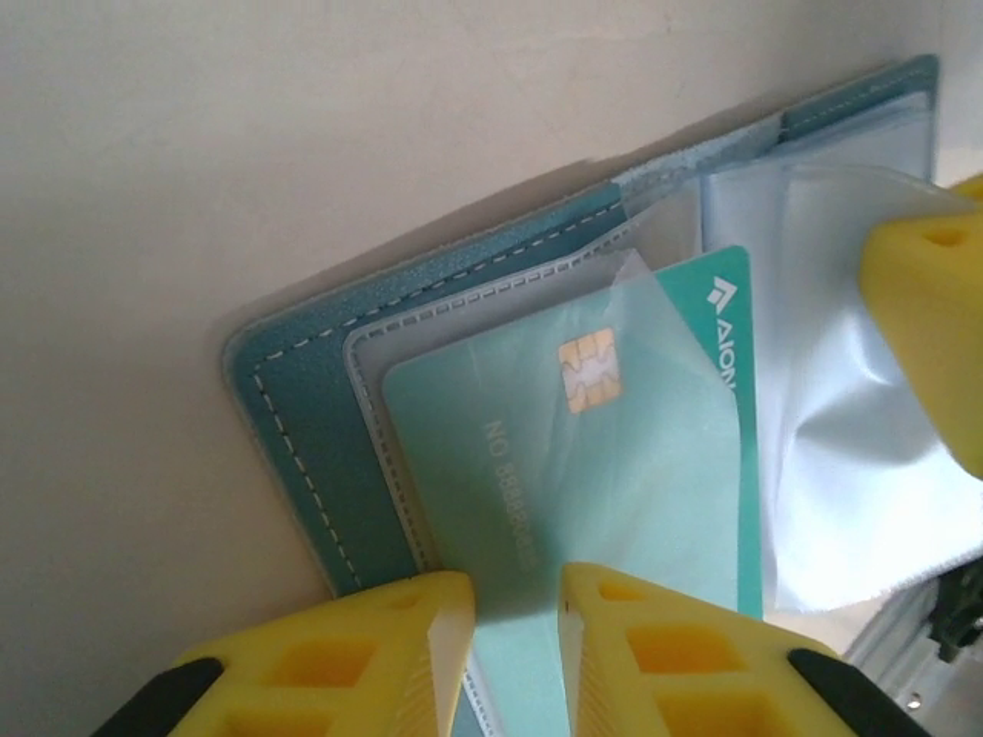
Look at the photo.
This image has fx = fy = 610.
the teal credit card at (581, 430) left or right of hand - right
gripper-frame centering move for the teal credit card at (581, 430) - right: 1.1 cm, up: 2.6 cm
